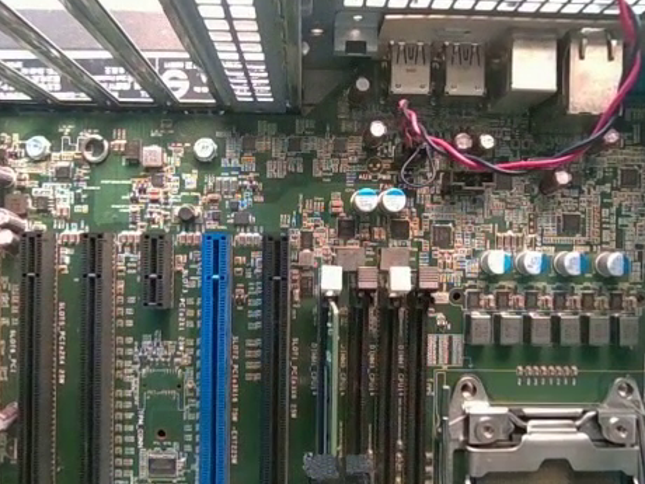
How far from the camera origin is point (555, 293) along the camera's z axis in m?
0.20

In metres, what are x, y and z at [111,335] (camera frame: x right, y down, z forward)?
(-0.073, 0.033, 0.189)

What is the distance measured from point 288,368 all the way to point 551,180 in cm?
11.1

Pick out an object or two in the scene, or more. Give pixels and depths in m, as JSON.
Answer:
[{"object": "CPU socket", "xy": [544, 455], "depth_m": 0.186}, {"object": "ram", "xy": [326, 378], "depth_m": 0.188}]

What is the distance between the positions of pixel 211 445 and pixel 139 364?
3.8 centimetres

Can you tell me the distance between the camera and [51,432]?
0.18 m

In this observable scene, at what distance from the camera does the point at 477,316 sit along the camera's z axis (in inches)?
7.47

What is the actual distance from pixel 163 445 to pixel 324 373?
0.06 meters

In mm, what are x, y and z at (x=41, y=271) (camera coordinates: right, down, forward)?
(-94, 10, 181)

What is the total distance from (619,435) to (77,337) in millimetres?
191

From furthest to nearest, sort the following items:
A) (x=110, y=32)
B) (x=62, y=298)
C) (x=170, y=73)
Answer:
(x=62, y=298)
(x=170, y=73)
(x=110, y=32)

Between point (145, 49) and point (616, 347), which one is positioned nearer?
point (145, 49)

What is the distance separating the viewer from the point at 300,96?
0.18 metres

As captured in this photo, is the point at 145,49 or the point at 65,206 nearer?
the point at 145,49

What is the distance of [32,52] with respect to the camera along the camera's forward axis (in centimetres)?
14.4

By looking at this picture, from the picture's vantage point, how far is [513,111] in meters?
0.19

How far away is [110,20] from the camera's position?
4.82 inches

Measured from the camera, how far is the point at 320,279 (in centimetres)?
17.6
